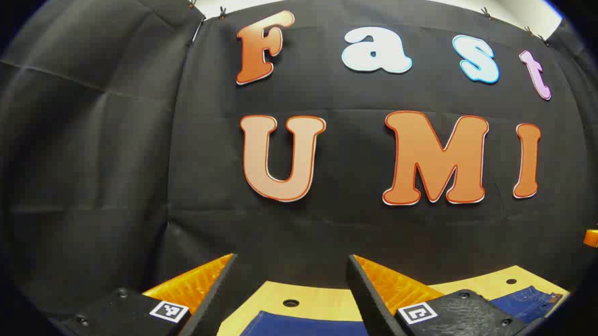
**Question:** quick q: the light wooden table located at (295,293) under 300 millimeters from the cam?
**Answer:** nope

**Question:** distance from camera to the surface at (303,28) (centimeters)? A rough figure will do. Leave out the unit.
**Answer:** 65

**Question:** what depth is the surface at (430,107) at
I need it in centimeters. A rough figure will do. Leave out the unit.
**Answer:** 56

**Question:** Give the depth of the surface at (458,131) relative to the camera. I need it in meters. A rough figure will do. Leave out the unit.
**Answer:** 0.53

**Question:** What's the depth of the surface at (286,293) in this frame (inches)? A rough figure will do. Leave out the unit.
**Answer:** 29

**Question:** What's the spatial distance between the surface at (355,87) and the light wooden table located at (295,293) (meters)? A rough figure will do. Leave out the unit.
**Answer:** 0.89

